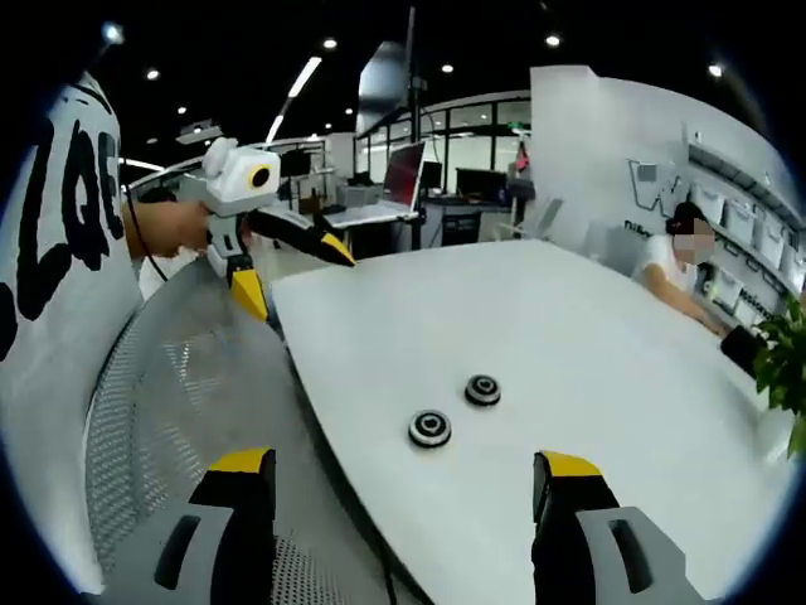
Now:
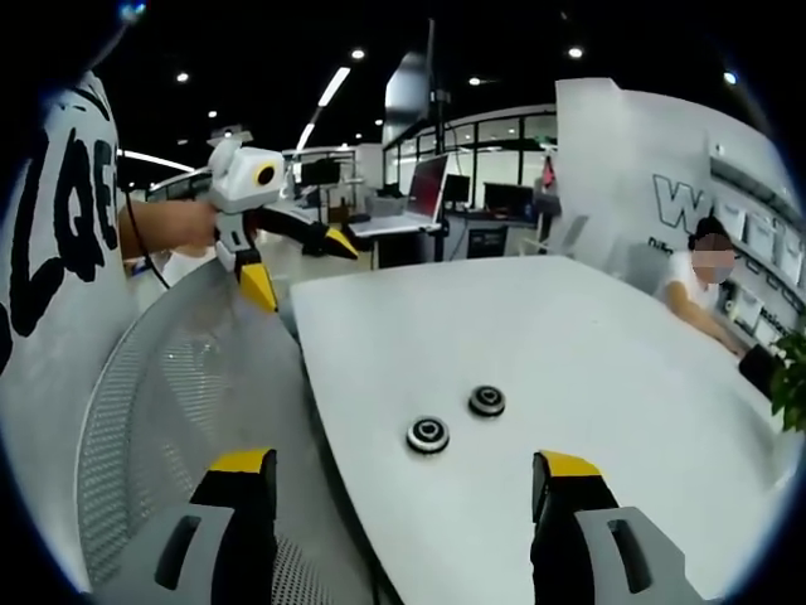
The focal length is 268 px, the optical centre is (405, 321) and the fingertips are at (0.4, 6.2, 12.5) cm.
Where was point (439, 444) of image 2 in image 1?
[442, 437]
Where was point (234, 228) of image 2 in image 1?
[227, 232]
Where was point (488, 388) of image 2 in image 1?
[483, 378]
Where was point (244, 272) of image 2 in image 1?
[235, 279]
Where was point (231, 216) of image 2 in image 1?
[223, 218]
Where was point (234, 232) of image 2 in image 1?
[227, 236]
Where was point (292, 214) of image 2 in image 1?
[288, 219]
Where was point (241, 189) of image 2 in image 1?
[235, 191]
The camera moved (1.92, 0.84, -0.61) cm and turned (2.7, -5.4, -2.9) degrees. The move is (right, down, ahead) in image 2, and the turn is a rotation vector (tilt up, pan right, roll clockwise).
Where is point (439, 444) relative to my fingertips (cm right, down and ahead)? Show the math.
In image 1: (442, 437)
Lens distortion: small
Corrected for the turn = (442, 437) rotated by (-2.7, 5.4, 2.9) degrees = (463, 457)
Parallax in x = 463 - 439 = 24 px
Pixels from centre = 463 - 405 = 58 px
Depth = (focal length · move right - pixels from centre · move ahead) / parallax = (268 · 1.92 - 58 · (-0.61)) / 24 = (514.56 - (-35.38)) / 24 = 549.94 / 24 = 22.9 cm
Right of the camera ≈ 3.2 cm
Down from the camera ≈ 11.3 cm
From the fingertips = (right, down, depth) - fingertips = (3.2, 11.3, 22.9) - (0.4, 6.2, 12.5) = (2.8, 5.1, 10.4) cm
Is that point where the fingertips would close? no
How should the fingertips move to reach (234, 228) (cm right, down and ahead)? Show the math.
In image 1: (227, 232)
Lens distortion: too large to triangulate
Depth ≈ 21.6 cm
Right of the camera ≈ -17.0 cm
Down from the camera ≈ -9.3 cm
From the fingertips = (right, down, depth) - fingertips = (-17.0, -9.3, 21.6) - (0.4, 6.2, 12.5) = (-17.4, -15.5, 9.1) cm
Is that point where the fingertips would close? no
